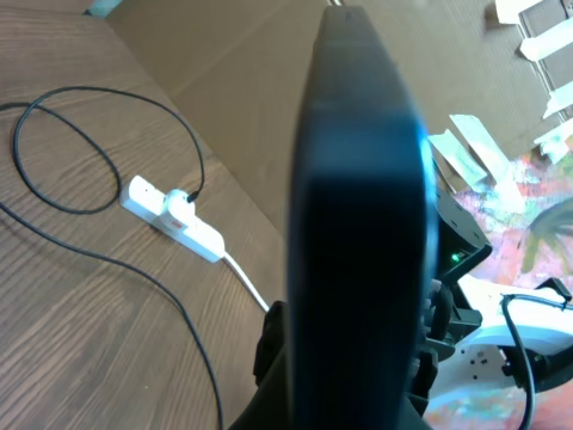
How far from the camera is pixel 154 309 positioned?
549 millimetres

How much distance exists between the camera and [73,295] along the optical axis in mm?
463

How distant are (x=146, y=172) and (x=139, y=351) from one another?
0.33 meters

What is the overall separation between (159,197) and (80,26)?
41.1 centimetres

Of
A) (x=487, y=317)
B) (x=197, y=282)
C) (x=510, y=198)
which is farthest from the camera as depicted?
(x=510, y=198)

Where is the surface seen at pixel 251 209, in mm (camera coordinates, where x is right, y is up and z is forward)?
(-87, 14, 994)

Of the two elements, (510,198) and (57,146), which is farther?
(510,198)

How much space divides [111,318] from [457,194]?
0.84 m

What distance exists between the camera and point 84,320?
455 mm

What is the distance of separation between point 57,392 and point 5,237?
17.4 cm

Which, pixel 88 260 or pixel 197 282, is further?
pixel 197 282

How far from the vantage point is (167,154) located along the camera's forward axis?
2.638 feet

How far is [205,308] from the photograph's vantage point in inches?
25.21

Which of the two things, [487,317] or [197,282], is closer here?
[487,317]

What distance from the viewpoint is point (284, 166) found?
0.98 metres

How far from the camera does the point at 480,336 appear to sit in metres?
0.36

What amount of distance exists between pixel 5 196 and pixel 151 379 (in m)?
0.27

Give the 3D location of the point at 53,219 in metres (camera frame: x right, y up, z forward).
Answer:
(-0.286, -0.005, 0.498)

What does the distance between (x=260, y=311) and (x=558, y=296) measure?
0.51 metres

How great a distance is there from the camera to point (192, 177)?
83.4 centimetres

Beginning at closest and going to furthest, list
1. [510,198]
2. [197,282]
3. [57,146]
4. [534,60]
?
[57,146], [197,282], [534,60], [510,198]

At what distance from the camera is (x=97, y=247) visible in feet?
1.73

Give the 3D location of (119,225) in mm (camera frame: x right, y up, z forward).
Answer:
(-242, -15, 586)
